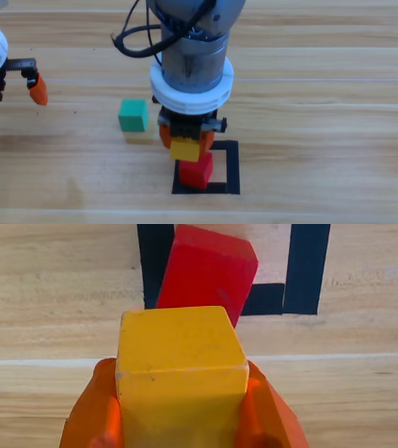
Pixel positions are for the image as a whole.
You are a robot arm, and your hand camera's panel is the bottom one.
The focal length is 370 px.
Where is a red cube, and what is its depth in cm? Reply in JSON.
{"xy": [207, 274], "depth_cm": 17.2}
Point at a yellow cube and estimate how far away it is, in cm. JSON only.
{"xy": [182, 364], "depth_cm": 11.5}
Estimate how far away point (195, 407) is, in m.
0.12
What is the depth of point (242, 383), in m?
0.12
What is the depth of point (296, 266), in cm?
20.3
